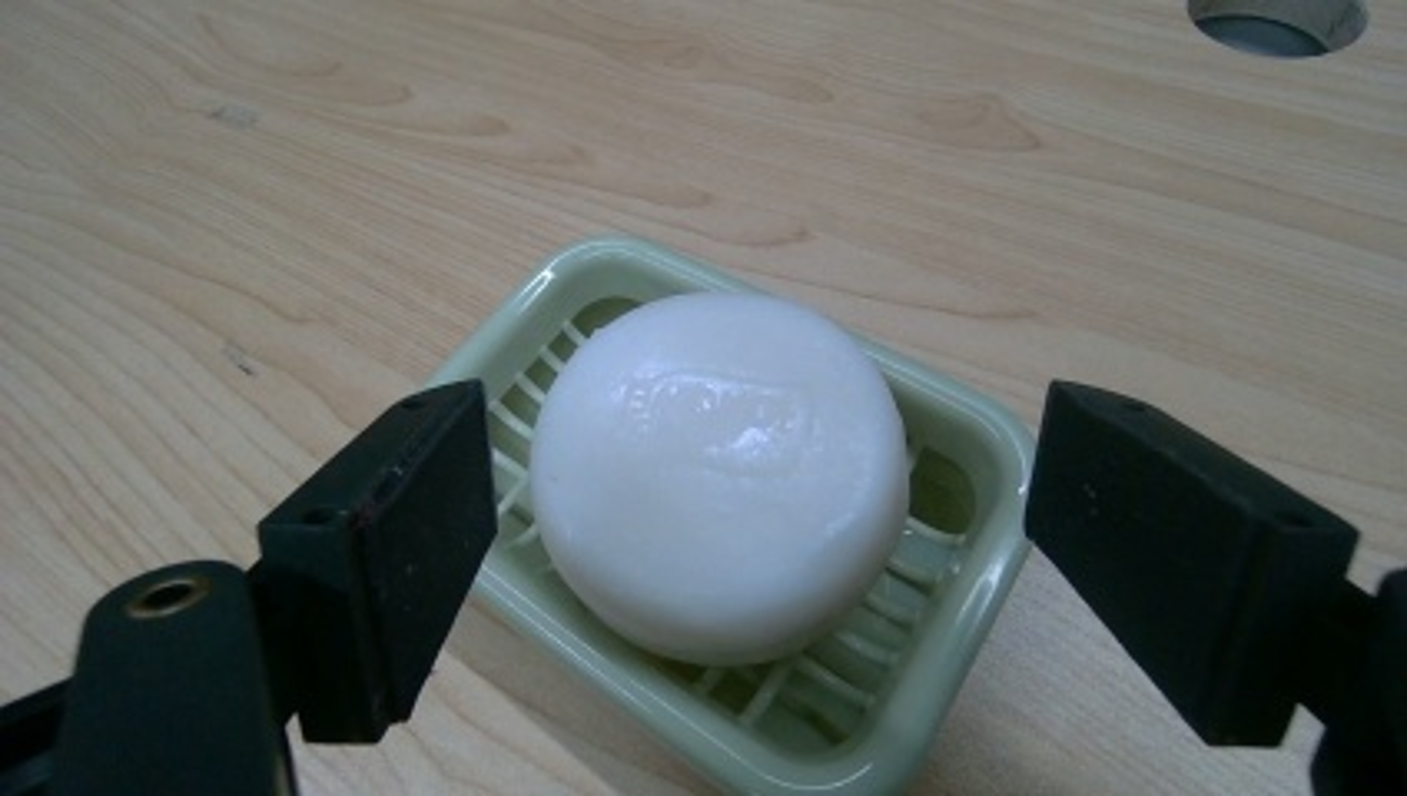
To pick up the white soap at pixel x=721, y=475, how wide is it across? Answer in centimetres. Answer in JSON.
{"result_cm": 6.2}
